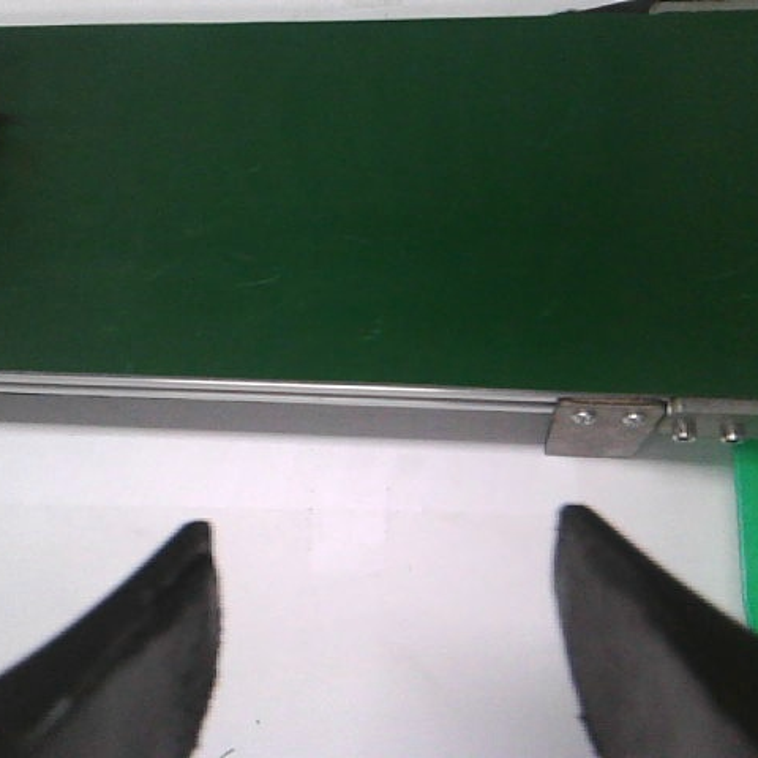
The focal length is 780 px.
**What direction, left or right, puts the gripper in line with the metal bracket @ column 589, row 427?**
Right.

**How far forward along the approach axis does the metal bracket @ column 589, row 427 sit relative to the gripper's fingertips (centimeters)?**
Approximately 15.1 cm.

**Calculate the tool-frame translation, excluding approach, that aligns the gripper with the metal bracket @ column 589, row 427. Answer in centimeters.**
Right 7.0 cm, down 4.7 cm.

